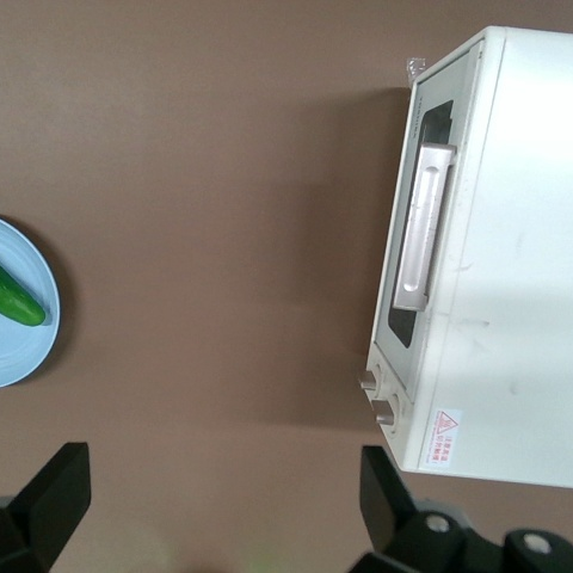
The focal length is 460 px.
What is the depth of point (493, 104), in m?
0.326
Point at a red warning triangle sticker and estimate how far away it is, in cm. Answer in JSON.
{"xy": [445, 423], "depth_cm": 38.5}
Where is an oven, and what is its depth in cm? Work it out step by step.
Location: (544, 239)
Opposite edges: (494, 479), (537, 31)
Span in the image = √((537 - 494)² + (479 - 31)²) = 450 px
Actual span ≈ 35.5 cm
Distance from the camera = focal length · actual span / span in the image = 460 · 35.5 / 450 = 36.3 cm
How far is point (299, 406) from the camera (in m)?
0.609
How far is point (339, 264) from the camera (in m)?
0.566
